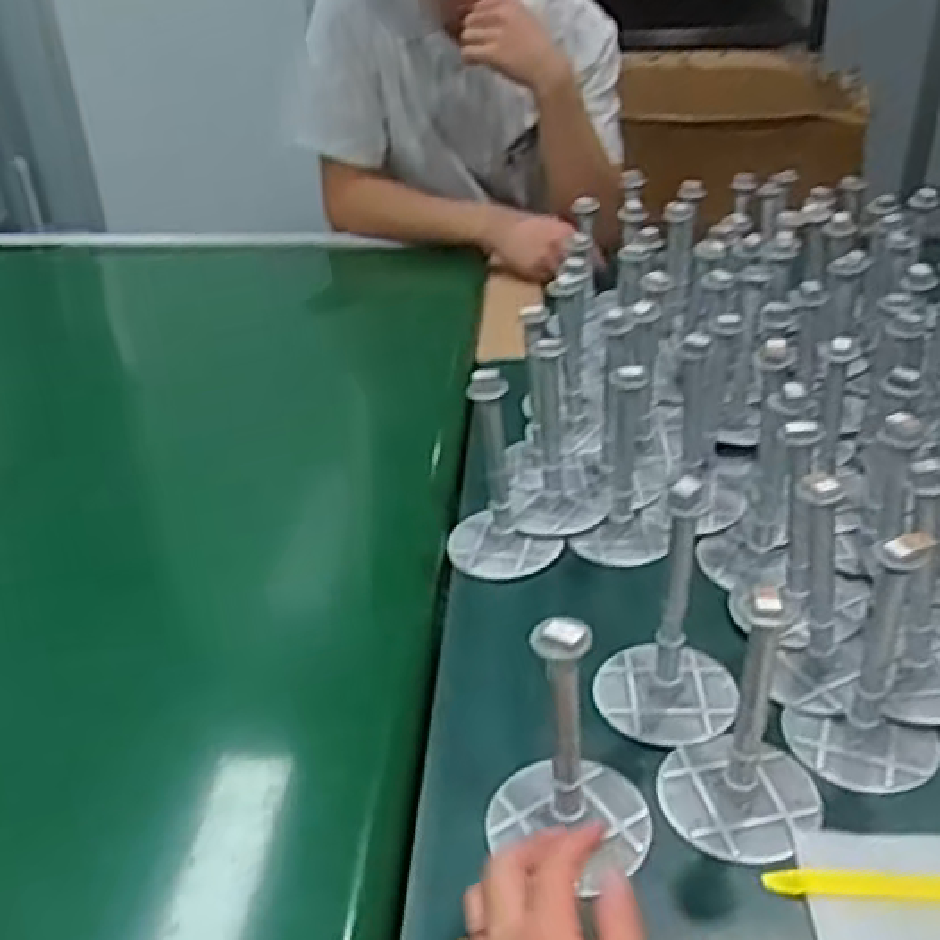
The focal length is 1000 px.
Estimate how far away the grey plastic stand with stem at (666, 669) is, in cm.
62.8
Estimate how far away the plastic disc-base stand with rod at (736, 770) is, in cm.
55.7
